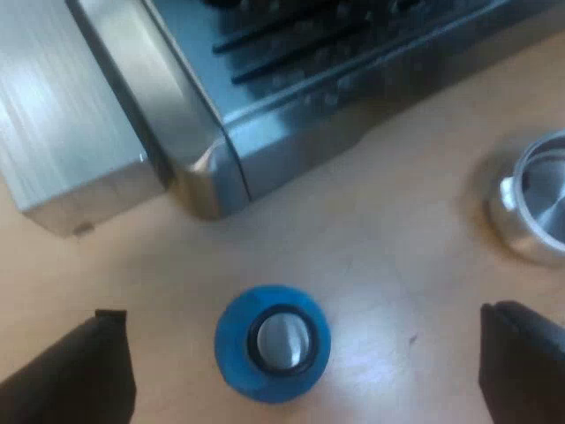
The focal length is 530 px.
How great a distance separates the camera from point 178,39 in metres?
0.211

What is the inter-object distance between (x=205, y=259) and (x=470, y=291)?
126 millimetres

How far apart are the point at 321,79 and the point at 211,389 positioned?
0.138 m

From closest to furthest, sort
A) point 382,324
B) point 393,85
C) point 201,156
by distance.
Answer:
point 201,156 → point 393,85 → point 382,324

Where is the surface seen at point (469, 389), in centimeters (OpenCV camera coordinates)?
(8.1, 7.4, 24.3)

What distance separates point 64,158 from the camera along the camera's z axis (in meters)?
0.201

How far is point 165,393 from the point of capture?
229 mm

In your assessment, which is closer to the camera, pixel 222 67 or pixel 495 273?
pixel 222 67

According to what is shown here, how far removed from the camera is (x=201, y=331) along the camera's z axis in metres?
0.237

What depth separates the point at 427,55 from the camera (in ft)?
0.743

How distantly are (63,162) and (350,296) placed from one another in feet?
0.440

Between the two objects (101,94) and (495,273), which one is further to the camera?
(495,273)

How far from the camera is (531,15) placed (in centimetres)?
24.4

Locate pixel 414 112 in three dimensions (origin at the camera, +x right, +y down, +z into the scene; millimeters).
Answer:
(64, -58, 276)

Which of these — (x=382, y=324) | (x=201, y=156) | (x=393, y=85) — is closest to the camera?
(x=201, y=156)

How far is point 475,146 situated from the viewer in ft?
0.901

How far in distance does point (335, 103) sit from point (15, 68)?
125 millimetres

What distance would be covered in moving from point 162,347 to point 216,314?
0.088 feet

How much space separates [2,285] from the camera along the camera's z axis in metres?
0.234

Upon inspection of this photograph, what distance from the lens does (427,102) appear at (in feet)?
0.914

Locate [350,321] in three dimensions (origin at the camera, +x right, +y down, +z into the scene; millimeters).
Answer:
(28, 44, 245)

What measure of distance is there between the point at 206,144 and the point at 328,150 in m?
0.064

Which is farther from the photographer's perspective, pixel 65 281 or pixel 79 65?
pixel 65 281
